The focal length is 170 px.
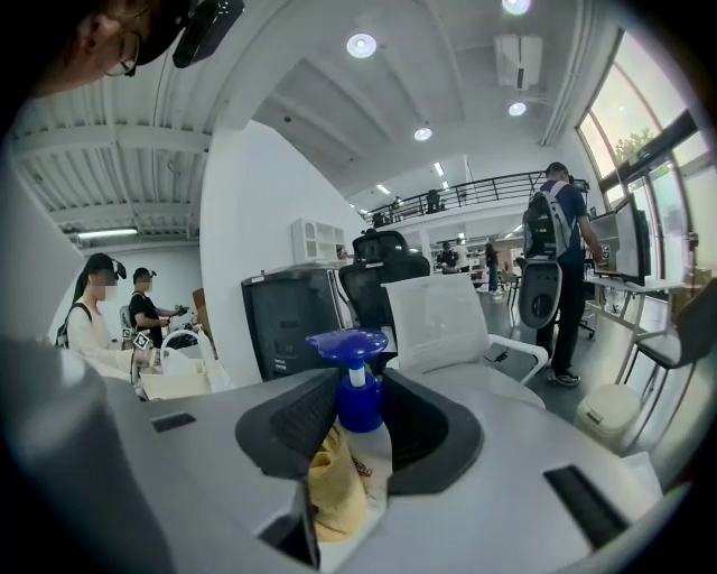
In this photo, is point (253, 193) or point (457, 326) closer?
point (457, 326)

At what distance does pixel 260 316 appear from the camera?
41.55 inches

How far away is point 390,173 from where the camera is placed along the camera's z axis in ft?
16.11

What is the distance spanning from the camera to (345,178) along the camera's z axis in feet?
17.57

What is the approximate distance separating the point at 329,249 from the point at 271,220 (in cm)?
99.6

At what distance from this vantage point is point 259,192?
6.175 ft

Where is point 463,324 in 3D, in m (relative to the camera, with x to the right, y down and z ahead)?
(0.473, 0.172, 0.694)

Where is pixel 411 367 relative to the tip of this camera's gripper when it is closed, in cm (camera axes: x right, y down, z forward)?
(22.7, 28.5, 55.3)

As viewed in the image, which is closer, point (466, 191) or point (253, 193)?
point (253, 193)

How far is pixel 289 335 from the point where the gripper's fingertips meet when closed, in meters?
0.99

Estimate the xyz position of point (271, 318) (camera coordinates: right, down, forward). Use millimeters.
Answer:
(-564, 207, 1012)

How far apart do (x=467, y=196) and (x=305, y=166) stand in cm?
456.7

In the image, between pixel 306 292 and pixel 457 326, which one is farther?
pixel 306 292

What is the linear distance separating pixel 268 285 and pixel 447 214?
16.735 ft

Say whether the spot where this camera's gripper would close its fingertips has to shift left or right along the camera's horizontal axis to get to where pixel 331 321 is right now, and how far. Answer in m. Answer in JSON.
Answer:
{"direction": "left", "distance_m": 0.185}

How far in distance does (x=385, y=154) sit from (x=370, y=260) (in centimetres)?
561.3

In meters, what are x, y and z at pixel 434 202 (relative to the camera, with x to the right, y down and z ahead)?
(2.312, -2.618, 4.692)

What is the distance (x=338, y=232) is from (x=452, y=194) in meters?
3.98

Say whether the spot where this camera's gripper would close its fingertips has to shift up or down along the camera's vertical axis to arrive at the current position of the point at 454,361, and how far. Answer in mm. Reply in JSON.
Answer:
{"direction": "down", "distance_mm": 300}

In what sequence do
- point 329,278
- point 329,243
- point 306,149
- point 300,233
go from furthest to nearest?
1. point 306,149
2. point 329,243
3. point 300,233
4. point 329,278

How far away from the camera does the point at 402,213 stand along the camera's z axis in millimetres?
5464

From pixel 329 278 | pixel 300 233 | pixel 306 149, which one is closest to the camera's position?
pixel 329 278

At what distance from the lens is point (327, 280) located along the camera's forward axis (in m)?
1.14

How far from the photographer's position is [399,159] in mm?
4594

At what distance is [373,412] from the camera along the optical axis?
0.09m

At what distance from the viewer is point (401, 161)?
15.180ft

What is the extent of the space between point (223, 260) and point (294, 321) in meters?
0.67
